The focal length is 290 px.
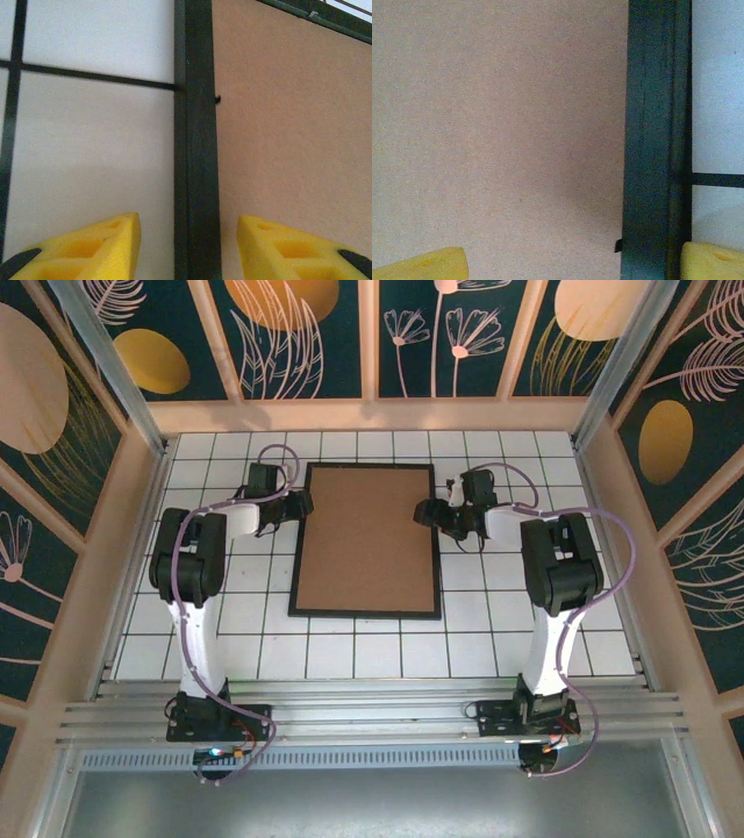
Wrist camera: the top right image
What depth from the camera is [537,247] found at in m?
0.13

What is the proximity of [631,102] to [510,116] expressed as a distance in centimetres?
7.2

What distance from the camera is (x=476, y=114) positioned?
6.53 inches

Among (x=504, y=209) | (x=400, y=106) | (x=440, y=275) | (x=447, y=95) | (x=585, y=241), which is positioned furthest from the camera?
(x=400, y=106)

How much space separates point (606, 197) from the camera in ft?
0.36

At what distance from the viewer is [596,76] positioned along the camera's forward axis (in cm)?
11.6

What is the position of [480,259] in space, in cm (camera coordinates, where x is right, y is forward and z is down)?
(-4.4, 15.9, 6.7)

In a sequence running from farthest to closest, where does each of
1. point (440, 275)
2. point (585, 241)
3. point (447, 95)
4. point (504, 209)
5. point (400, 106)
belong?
point (400, 106)
point (447, 95)
point (504, 209)
point (585, 241)
point (440, 275)

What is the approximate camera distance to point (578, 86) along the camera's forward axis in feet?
0.40

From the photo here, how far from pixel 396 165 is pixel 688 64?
0.745 feet

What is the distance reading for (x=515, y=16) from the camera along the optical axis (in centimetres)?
14.8

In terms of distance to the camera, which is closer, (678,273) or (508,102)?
(678,273)

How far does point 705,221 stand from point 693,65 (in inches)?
1.97

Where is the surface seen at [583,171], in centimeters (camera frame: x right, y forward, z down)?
(1.1, 11.8, 1.3)

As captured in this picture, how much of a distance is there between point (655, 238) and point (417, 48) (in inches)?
8.25

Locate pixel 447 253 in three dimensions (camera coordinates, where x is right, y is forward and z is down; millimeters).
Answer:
(-32, 83, 33)

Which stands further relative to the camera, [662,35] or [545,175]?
[545,175]

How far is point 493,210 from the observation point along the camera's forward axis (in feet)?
0.50

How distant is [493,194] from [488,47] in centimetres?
8.1

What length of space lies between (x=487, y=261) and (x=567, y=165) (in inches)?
3.04

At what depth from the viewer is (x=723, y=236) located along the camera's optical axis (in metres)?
0.09

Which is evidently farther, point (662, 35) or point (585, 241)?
point (585, 241)

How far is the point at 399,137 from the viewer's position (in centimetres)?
23.1
